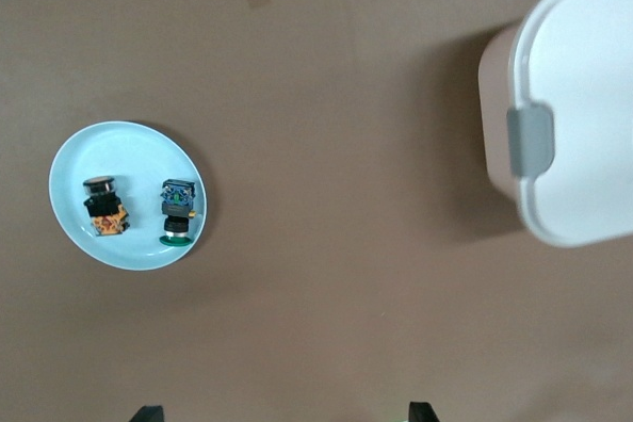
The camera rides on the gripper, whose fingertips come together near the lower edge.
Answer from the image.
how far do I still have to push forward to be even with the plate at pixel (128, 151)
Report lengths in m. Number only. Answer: 0.344
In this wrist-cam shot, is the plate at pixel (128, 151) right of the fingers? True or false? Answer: False.
